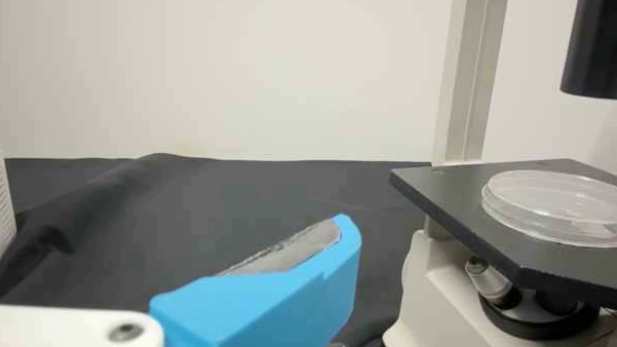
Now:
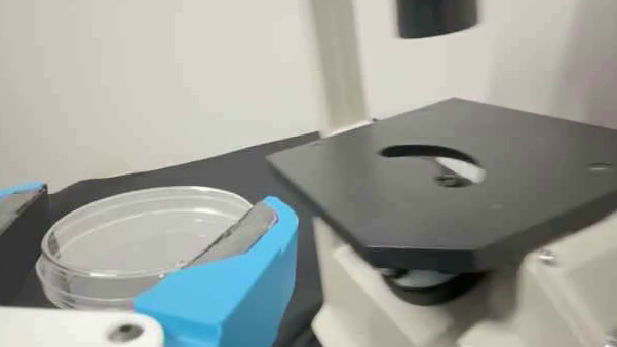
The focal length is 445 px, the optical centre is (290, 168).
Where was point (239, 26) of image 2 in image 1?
[338, 46]
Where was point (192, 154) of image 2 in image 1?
[262, 154]
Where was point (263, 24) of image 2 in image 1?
[360, 49]
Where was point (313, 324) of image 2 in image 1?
[384, 336]
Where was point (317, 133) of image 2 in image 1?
[385, 162]
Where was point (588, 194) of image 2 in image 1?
out of view
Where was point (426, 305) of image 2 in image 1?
[527, 339]
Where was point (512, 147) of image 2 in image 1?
out of view
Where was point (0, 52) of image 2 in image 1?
[120, 23]
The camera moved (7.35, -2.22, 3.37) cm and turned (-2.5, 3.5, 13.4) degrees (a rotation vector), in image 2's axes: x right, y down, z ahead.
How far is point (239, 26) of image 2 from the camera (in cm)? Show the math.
Same point in image 1: (338, 46)
Lens distortion: small
Corrected for the turn = (338, 46) rotated by (2.5, -3.5, -13.4) degrees = (279, 21)
Parallax in x = 279 - 239 = 40 px
Pixels from centre = 279 - 290 = -11 px
Depth = (focal length * move right - pixels from centre * move ahead) / parallax = (445 * 7.35 - (-11) * 3.37) / 40 = (3270.75 - (-37.07)) / 40 = 3307.82 / 40 = 82.7 cm
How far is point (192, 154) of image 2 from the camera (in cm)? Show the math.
Same point in image 1: (262, 154)
Lens distortion: small
Corrected for the turn = (262, 154) rotated by (2.5, -3.5, -13.4) degrees = (230, 145)
Parallax in x = 230 - 192 = 38 px
Pixels from centre = 230 - 290 = -60 px
Depth = (focal length * move right - pixels from centre * move ahead) / parallax = (445 * 7.35 - (-60) * 3.37) / 38 = (3270.75 - (-202.2)) / 38 = 3472.95 / 38 = 91.4 cm
